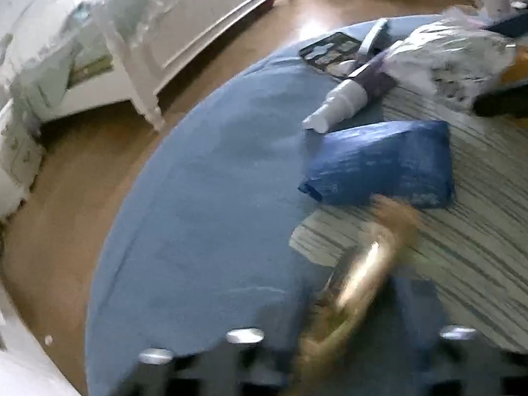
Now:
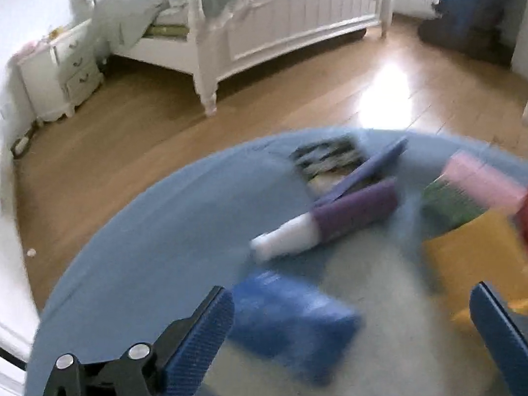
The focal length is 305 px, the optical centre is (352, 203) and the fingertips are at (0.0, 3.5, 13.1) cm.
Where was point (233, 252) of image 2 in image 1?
[286, 142]
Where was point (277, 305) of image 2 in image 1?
[375, 138]
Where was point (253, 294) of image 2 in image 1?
[343, 146]
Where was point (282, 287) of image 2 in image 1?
[367, 126]
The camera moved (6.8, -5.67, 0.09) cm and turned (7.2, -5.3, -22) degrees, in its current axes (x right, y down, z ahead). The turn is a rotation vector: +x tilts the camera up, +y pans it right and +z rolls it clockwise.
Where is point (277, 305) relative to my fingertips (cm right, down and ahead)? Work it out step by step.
Match in image 1: (375, 138)
Lens distortion: small
Corrected for the turn = (375, 138) rotated by (-7.2, 5.3, 22) degrees = (418, 194)
Shift in x = 418 − 277 = 141 px
Pixels from centre = 418 − 352 = 66 px
Depth = (focal length × move right − pixels from centre × move ahead) ÷ shift = (305 × 6.8 − 66 × 0.09) ÷ 141 = (2074 − 5.94) ÷ 141 = 2068.06 ÷ 141 = 14.7 cm
Right of the camera ≈ -3.8 cm
Down from the camera ≈ 5.2 cm
Offset = (right, down, depth) − fingertips = (-3.8, 5.2, 14.7) − (0.0, 3.5, 13.1) = (-3.8, 1.7, 1.6) cm
If I closed now, would that point be between the fingertips? no
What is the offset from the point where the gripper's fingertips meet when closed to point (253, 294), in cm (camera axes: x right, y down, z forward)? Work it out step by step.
Match in image 1: (343, 146)
Lens distortion: small
Corrected for the turn = (343, 146) rotated by (-7.2, 5.3, 22) degrees = (385, 190)
Shift in x = 385 − 253 = 132 px
Pixels from centre = 385 − 352 = 33 px
Depth = (focal length × move right − pixels from centre × move ahead) ÷ shift = (305 × 6.8 − 33 × 0.09) ÷ 132 = (2074 − 2.97) ÷ 132 = 2071.03 ÷ 132 = 15.7 cm
Right of the camera ≈ -5.4 cm
Down from the camera ≈ 5.1 cm
Offset = (right, down, depth) − fingertips = (-5.4, 5.1, 15.7) − (0.0, 3.5, 13.1) = (-5.4, 1.6, 2.6) cm
If I closed now, would that point be between the fingertips? no
